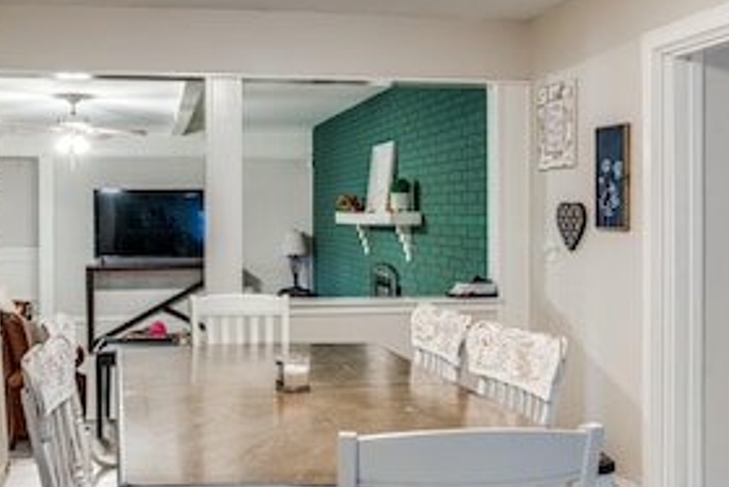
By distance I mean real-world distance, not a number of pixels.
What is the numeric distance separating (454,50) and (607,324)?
1764 millimetres

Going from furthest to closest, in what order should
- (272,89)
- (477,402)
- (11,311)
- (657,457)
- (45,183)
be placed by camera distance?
(45,183) → (272,89) → (11,311) → (657,457) → (477,402)

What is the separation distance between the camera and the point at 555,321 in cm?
494

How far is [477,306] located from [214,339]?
1.83 meters

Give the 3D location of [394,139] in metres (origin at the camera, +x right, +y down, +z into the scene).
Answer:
(0.22, -0.83, 7.12)

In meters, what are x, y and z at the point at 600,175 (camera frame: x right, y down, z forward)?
(1.10, -0.33, 4.37)

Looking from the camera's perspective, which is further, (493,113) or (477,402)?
(493,113)

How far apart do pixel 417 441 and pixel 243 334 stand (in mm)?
2580

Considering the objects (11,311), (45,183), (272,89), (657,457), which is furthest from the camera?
(45,183)

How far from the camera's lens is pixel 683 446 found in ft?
13.2

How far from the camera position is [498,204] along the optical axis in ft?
17.2

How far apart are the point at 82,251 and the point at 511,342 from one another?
8.49 meters

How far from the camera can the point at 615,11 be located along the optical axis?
4283mm

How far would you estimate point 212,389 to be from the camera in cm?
275

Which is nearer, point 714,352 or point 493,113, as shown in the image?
point 714,352

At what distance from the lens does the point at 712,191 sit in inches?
157

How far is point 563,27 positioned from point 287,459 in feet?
11.4

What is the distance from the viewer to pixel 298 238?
9264mm

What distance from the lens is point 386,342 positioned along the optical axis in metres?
5.16

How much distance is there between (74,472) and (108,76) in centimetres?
295

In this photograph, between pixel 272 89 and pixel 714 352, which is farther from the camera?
pixel 272 89

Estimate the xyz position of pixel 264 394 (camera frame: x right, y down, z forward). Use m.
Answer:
(-0.31, 0.45, 2.69)

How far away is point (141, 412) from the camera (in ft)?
7.95
